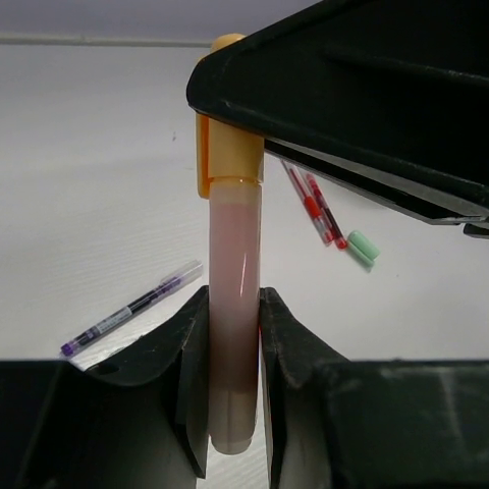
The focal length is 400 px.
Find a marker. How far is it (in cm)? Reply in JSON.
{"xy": [191, 272], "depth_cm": 36.9}
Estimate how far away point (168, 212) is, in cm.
40.6
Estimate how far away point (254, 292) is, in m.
0.113
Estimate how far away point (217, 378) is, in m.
0.095
